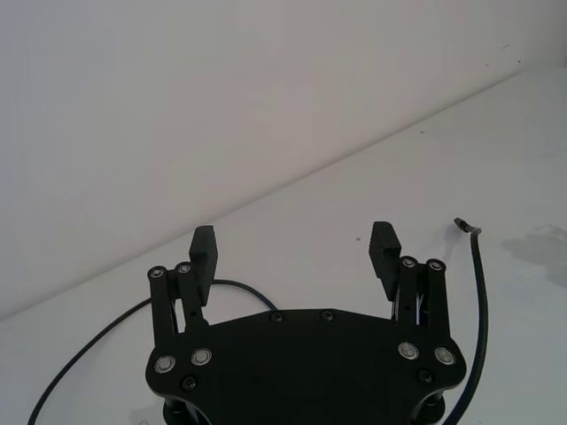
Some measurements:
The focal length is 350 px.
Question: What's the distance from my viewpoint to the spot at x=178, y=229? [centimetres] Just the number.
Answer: 40.0

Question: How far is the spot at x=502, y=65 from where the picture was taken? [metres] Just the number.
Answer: 0.650

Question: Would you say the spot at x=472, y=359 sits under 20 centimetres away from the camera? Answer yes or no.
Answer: No

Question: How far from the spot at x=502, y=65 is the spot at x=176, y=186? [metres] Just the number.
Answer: 0.643

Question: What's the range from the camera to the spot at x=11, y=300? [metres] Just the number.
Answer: 0.328

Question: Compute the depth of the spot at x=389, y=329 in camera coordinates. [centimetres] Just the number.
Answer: 10.7

